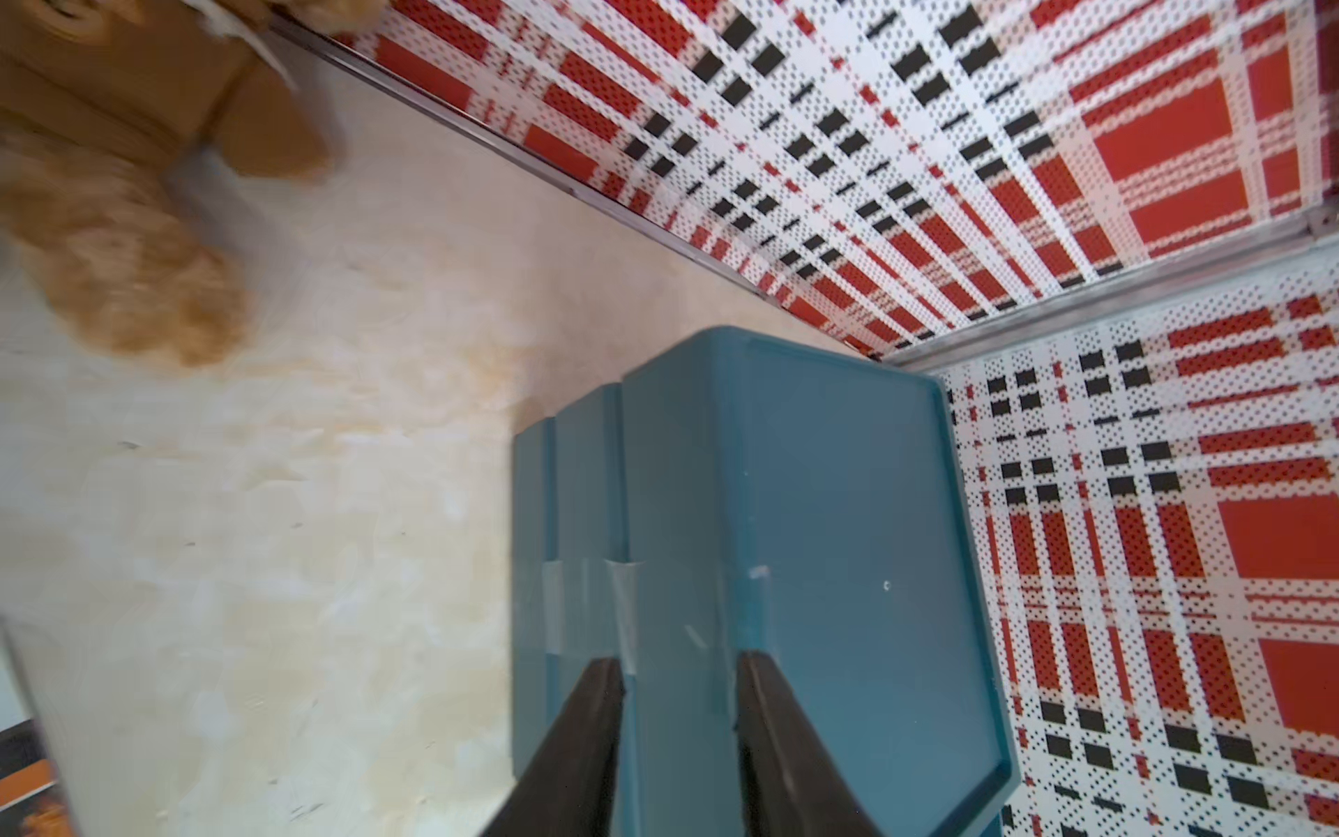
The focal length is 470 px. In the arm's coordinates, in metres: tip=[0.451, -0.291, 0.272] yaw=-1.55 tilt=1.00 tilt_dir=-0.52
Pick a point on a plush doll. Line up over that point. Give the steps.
Plush doll: at (127, 79)
Going straight down, the gripper lands at: (409, 617)
Error right in the image ~ -0.160 m
Error up in the image ~ 0.212 m
Image right, in the arm's axes = (cos(yaw), sin(yaw)) = (cos(-1.55), sin(-1.55)) = (0.021, -1.000)
Image up, in the arm's axes = (-sin(yaw), cos(yaw)) = (1.000, 0.021)
Move = error right * image right + error up * image up = -0.160 * (0.021, -1.000) + 0.212 * (1.000, 0.021) = (0.209, 0.164) m
Target = tip + move = (0.451, -0.291) + (0.209, 0.164) = (0.660, -0.127) m
Length of the move = sqrt(0.209**2 + 0.164**2) = 0.266 m
Lined up before the move (within 0.02 m)? 0.266 >= 0.02, so no
